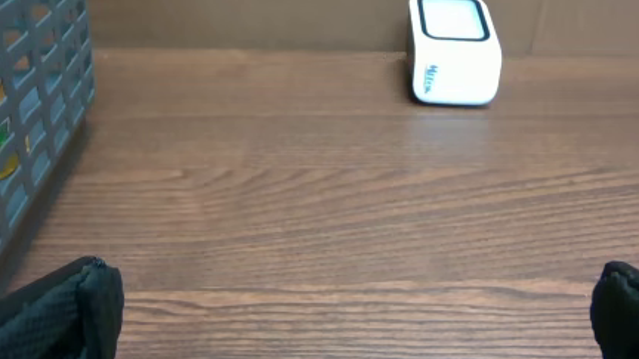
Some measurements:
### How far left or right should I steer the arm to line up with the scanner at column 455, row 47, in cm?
10.8 cm to the right, approximately.

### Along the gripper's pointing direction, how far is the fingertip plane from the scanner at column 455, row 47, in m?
About 0.398 m.

